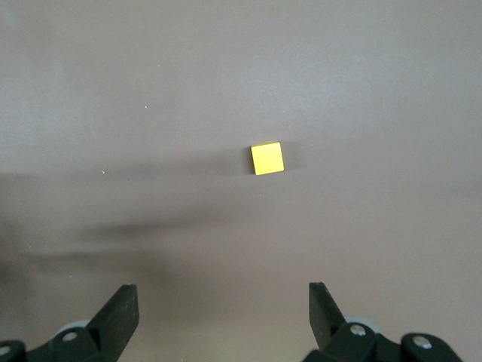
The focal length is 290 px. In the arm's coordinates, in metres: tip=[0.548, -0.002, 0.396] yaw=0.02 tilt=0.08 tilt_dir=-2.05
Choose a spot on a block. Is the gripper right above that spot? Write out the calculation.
Block: at (266, 154)
Spot straight below the gripper: (243, 174)
Offset right in the picture: about 0.044 m
Offset up in the picture: about 0.040 m
Picture right, in the arm's axes = (cos(yaw), sin(yaw)) = (cos(0.02), sin(0.02)) = (1.000, 0.020)
Picture up, in the arm's axes = (-sin(yaw), cos(yaw)) = (-0.020, 1.000)
Move = offset right * picture right + offset up * picture up = 0.044 * (1.000, 0.020) + 0.040 * (-0.020, 1.000) = (0.043, 0.041) m
New position = tip + move = (0.548, -0.002) + (0.043, 0.041) = (0.591, 0.039) m
Distance to move = sqrt(0.043^2 + 0.041^2) = 0.059 m
Lined up (within 0.02 m)? 0.059 >= 0.02, so no
